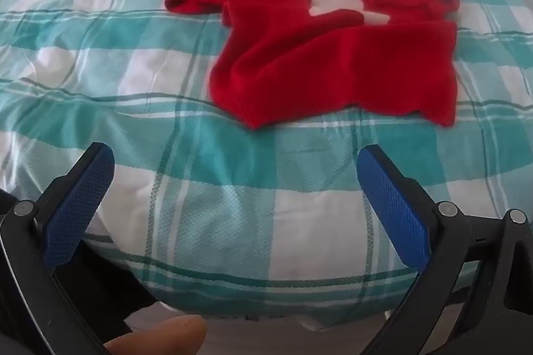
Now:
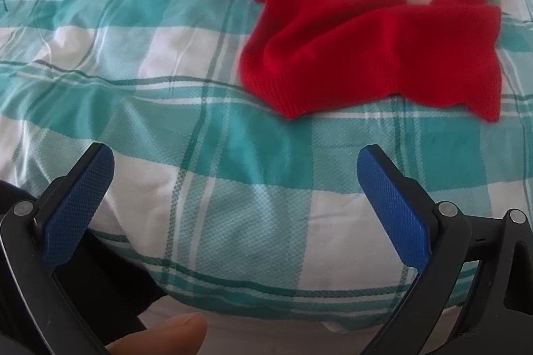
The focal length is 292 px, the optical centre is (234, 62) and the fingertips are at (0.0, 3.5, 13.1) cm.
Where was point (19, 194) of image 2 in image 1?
[10, 199]
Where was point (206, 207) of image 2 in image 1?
[182, 206]
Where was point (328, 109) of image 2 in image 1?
[290, 119]
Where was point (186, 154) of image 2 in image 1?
[162, 160]
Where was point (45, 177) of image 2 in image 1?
[35, 183]
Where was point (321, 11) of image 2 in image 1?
[284, 33]
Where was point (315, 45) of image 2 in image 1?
[278, 63]
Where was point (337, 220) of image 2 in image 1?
[301, 216]
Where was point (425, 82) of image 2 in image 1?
[381, 93]
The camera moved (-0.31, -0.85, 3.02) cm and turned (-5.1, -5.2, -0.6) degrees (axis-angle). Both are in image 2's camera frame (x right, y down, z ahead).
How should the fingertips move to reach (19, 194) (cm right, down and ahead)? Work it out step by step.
In image 1: (10, 199)
Lens distortion: too large to triangulate
Estimated depth ≈ 16.2 cm
Right of the camera ≈ -16.6 cm
Down from the camera ≈ 10.2 cm
Offset = (right, down, depth) − fingertips = (-16.6, 10.2, 16.2) − (0.0, 3.5, 13.1) = (-16.6, 6.7, 3.1) cm
Between the fingers? no
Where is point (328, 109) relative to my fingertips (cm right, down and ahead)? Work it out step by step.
In image 1: (290, 119)
Lens distortion: small
Without the rotation = (290, 119) rotated by (5.1, 5.2, 0.6) degrees = (317, 94)
Parallax in y = 94 − 109 = -15 px
Pixels from centre = 94 − 62 = 32 px
Depth = (focal length × move down − pixels from centre × move ahead) / parallax = (292 × (-0.85) − 32 × 3.02) / (-15) = (-248.2 − 96.64) / (-15) = -344.84 / (-15) = 23.0 cm
Right of the camera ≈ 7.8 cm
Down from the camera ≈ 3.8 cm
Offset = (right, down, depth) − fingertips = (7.8, 3.8, 23.0) − (0.0, 3.5, 13.1) = (7.8, 0.3, 9.9) cm
Between the fingers? no
